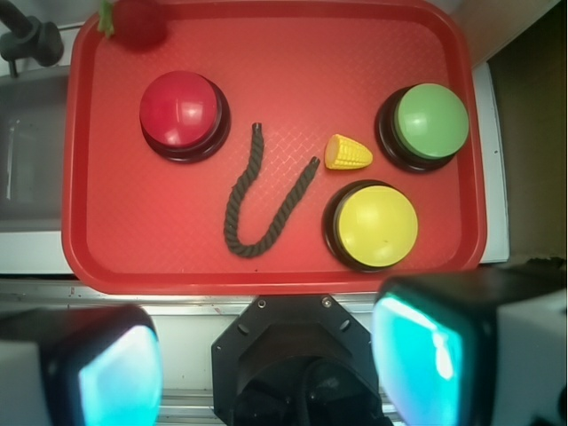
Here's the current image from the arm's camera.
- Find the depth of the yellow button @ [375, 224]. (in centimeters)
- 25.3 cm
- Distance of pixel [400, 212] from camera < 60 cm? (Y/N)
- Y
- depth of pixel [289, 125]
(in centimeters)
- 29.1 cm
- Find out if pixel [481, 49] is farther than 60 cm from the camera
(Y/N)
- N
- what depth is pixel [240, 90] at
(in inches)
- 11.5 in
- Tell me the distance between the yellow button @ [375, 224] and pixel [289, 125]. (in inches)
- 5.0 in
